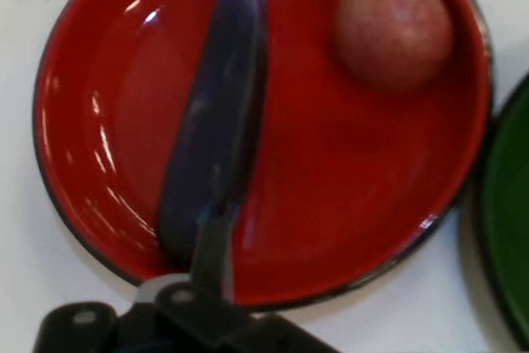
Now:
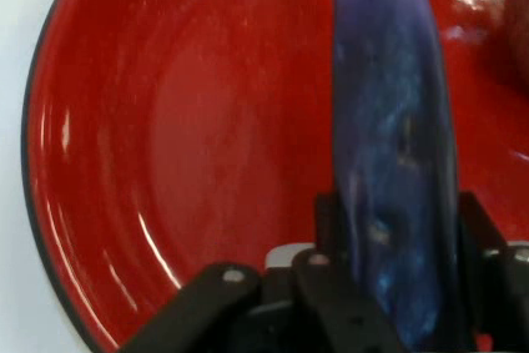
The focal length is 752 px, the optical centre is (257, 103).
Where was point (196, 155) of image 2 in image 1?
[144, 124]
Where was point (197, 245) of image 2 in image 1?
[142, 179]
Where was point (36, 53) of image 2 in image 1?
[41, 59]
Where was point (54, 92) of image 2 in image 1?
[52, 84]
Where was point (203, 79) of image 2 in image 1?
[152, 76]
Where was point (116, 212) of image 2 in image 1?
[91, 160]
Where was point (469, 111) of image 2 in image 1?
[320, 91]
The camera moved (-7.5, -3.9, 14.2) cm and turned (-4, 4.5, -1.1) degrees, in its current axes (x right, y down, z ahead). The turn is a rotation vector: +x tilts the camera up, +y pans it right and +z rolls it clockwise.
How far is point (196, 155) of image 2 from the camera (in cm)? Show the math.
Match in image 1: (144, 124)
Lens distortion: small
With the camera's turn undone = (144, 124) rotated by (4, -4.5, 1.1) degrees = (83, 69)
Shift in x = 83 - 196 = -113 px
Pixels from centre = 83 - 257 = -174 px
Depth = (focal length × move right - pixels from centre × move ahead) / shift = (752 × (-7.5) - (-174) × 14.2) / (-113) = (-5640 - (-2470.8)) / (-113) = -3169.2 / (-113) = 28.0 cm
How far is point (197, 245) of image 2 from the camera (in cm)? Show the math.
Match in image 1: (142, 179)
Lens distortion: small
With the camera's turn undone = (142, 179) rotated by (4, -4.5, 1.1) degrees = (80, 124)
Shift in y = 124 - 245 = -121 px
Pixels from centre = 124 - 103 = 21 px
Depth = (focal length × move down - pixels from centre × move ahead) / shift = (752 × (-3.9) - 21 × 14.2) / (-121) = (-2932.8 - 298.2) / (-121) = -3231 / (-121) = 26.7 cm
